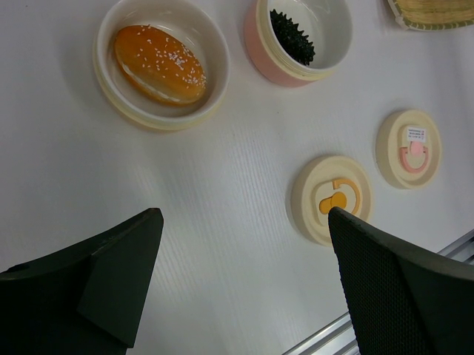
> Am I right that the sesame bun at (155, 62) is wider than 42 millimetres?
yes
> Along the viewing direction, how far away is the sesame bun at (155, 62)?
~9.0 inches
